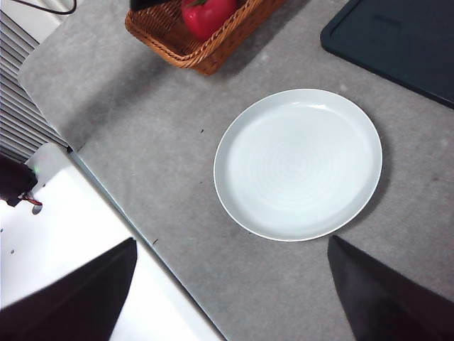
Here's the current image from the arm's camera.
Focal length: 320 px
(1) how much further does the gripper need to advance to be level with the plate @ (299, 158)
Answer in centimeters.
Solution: Around 24.5cm.
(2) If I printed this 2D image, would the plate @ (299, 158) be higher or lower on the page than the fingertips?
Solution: Higher.
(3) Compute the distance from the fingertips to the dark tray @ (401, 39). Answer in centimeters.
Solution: Around 37.6cm.
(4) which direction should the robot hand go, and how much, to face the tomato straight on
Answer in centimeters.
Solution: 3.9cm to the left / 10.9cm up.
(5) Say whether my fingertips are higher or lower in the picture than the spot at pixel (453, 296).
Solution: Higher.
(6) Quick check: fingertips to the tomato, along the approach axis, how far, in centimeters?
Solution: Around 38.2cm.
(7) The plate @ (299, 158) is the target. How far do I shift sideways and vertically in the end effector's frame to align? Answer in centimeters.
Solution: 7.6cm to the right / 4.9cm down.
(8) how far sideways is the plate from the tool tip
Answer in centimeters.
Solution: 7.6cm to the right.
